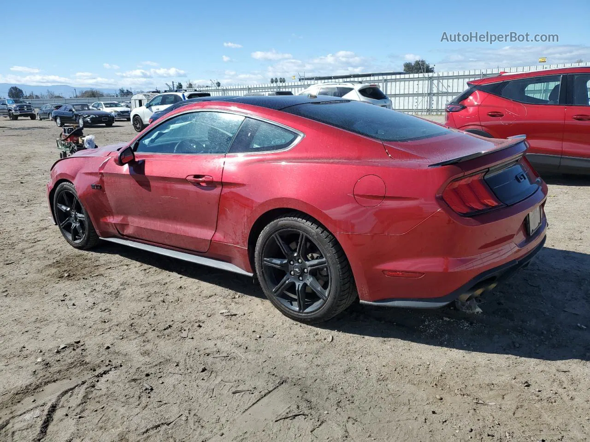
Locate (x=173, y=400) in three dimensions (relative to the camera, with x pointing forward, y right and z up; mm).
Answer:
(2602, -659, -976)

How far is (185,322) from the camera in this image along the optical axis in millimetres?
3492

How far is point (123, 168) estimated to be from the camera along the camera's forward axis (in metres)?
4.36

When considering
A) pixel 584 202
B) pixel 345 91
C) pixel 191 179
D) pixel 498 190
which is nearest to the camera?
pixel 498 190

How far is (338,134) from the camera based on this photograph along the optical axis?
3156 mm

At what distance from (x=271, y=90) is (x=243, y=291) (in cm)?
2938

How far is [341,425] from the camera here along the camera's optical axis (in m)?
2.35

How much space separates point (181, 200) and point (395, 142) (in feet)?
5.81

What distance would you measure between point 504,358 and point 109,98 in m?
60.5

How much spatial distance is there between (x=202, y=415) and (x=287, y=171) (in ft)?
5.19

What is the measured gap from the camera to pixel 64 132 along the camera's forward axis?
9383 millimetres

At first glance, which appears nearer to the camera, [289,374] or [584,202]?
[289,374]

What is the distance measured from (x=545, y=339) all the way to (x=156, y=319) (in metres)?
2.66

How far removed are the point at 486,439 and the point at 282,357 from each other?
4.10 ft

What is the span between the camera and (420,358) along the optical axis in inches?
114

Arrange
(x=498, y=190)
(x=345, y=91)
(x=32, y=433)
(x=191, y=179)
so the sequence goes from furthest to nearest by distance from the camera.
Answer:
(x=345, y=91), (x=191, y=179), (x=498, y=190), (x=32, y=433)

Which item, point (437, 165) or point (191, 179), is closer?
point (437, 165)

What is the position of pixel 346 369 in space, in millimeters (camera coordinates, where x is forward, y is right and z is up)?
(2828, 306, -876)

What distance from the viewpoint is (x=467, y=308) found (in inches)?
135

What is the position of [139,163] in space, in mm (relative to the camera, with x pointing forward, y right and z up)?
(4219, -1364, 505)

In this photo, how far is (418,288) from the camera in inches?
113

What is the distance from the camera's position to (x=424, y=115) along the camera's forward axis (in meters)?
25.3

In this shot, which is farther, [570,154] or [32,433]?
[570,154]
